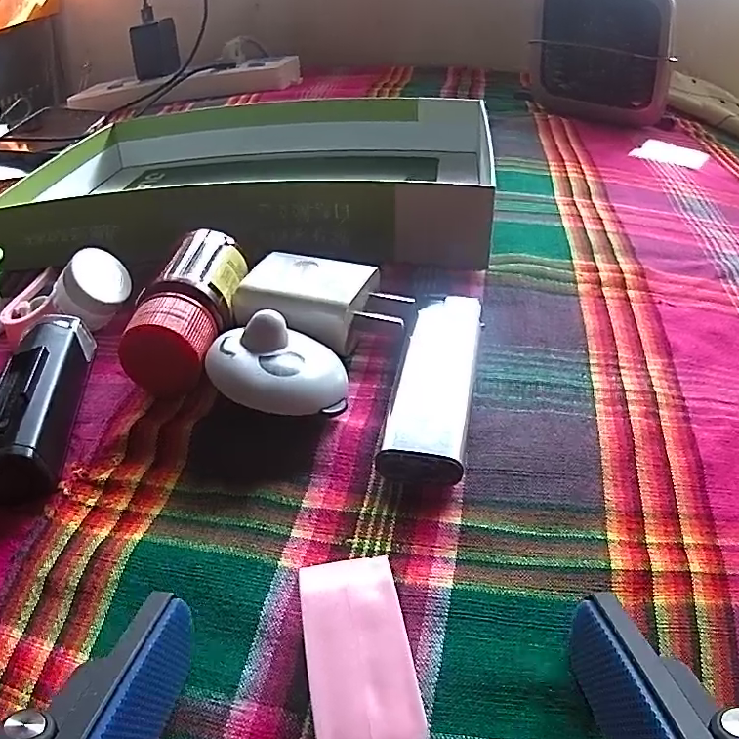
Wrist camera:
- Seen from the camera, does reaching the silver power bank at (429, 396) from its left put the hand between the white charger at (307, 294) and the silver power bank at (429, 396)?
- Yes.
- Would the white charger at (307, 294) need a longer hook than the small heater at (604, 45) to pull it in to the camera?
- No.
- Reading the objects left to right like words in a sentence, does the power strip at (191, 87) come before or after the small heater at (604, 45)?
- Before.
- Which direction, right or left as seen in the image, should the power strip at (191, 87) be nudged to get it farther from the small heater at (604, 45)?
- Left.
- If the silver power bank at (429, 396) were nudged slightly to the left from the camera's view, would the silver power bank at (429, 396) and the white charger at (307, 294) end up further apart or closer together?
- Closer together.
